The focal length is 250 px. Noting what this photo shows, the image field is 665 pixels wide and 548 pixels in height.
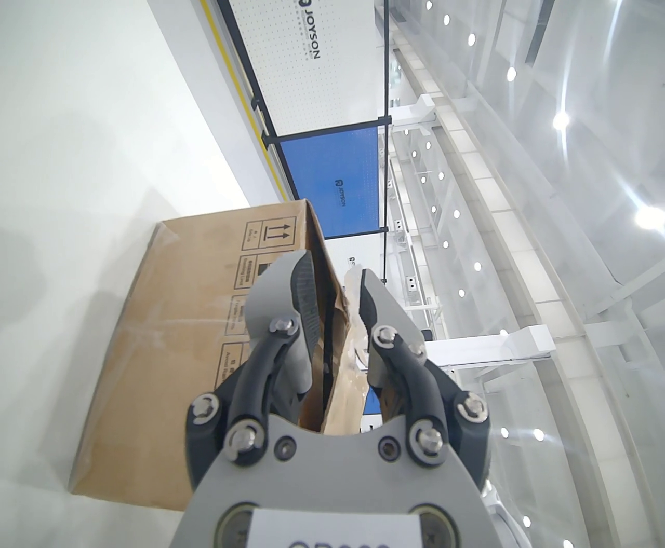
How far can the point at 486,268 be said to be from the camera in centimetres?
598.6

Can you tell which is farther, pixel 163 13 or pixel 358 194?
pixel 358 194

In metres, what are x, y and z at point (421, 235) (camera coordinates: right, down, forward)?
(2.516, -1.181, 7.538)

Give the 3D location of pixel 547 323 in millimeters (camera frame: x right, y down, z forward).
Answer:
(4022, 959, 4604)

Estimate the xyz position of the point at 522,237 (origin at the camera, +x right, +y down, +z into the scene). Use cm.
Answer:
(396.4, -77.9, 521.0)

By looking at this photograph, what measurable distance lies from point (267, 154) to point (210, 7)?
105.0 centimetres

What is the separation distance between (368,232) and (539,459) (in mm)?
5855

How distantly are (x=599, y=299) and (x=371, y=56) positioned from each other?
5325mm

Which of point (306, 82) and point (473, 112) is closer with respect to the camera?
point (306, 82)

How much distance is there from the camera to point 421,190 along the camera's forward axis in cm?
780.0

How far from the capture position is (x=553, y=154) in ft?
14.42

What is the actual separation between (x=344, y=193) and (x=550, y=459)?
20.646 feet

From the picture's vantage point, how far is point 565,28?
349.1cm

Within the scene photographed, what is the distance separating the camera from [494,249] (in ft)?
19.06

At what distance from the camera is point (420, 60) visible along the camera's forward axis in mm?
6814

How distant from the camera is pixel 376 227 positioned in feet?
10.62

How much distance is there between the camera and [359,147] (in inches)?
92.85

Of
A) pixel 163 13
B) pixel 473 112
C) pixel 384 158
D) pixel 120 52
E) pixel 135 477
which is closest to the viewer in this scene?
pixel 135 477

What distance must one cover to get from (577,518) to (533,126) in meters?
7.34

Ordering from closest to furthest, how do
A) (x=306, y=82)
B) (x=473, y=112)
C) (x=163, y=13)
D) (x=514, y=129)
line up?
(x=163, y=13) < (x=306, y=82) < (x=514, y=129) < (x=473, y=112)

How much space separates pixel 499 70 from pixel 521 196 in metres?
2.87

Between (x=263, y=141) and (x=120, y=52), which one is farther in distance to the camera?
(x=263, y=141)

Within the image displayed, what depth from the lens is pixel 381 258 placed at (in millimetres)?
3744
